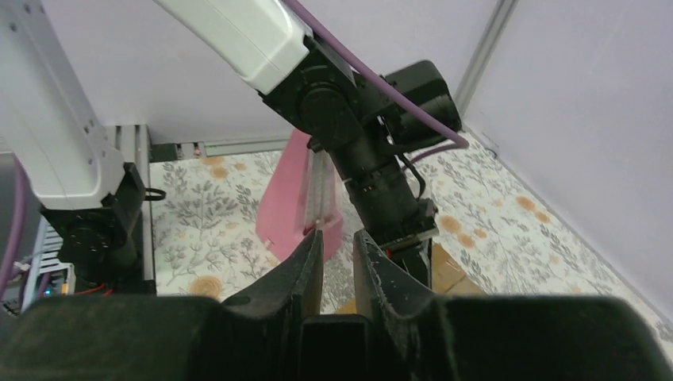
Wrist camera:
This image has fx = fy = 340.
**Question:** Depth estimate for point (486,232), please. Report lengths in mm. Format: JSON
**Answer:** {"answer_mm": 602}

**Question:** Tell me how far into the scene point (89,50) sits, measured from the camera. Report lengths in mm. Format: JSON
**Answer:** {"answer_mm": 519}

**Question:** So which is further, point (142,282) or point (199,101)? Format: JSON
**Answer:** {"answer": "point (199,101)"}

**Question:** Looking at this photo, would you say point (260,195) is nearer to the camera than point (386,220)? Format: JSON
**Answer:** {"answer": false}

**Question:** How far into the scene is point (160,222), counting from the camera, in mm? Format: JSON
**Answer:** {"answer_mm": 489}

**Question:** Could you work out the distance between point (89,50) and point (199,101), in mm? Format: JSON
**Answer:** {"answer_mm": 178}

